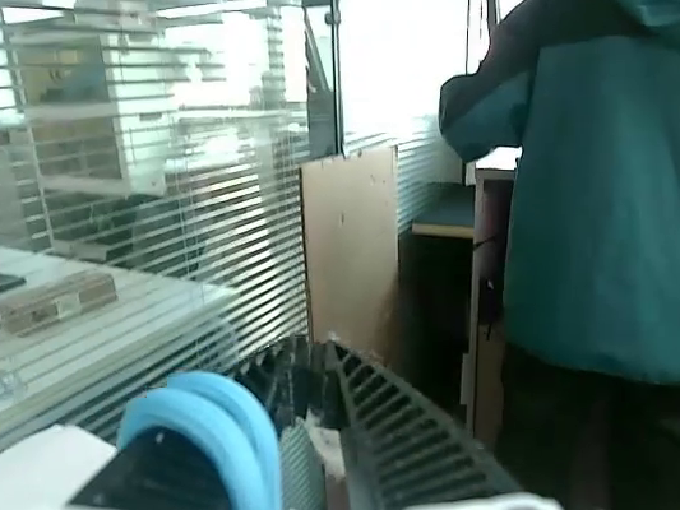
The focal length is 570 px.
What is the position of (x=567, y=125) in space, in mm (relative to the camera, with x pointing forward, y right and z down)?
(786, 309, -176)

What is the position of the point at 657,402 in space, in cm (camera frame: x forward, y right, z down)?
(85.7, 47.4, 22.0)

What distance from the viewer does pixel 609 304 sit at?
0.795 metres

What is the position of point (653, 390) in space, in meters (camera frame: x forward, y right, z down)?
(0.851, 0.466, 0.202)

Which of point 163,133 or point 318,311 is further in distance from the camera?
point 318,311

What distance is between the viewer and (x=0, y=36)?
623 mm

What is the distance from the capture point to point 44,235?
691mm

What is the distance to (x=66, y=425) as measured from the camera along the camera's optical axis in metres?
0.737

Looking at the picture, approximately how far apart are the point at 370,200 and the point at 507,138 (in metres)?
0.467

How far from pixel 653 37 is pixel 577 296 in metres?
0.347

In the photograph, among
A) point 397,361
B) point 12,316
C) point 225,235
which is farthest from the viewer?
point 397,361

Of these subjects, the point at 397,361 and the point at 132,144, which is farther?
the point at 397,361

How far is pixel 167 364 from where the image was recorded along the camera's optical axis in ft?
2.851

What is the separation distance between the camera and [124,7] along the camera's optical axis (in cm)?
75.1

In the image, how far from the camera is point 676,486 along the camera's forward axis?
2.940 ft

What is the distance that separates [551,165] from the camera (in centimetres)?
81.7

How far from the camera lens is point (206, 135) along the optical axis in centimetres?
89.0

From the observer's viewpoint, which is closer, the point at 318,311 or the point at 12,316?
the point at 12,316

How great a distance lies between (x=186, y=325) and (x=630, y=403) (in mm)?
700

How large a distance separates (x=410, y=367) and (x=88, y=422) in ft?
3.293

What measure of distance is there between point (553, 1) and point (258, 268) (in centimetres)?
61.1

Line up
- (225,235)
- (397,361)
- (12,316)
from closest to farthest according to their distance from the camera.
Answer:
1. (12,316)
2. (225,235)
3. (397,361)

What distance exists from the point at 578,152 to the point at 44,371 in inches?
29.32
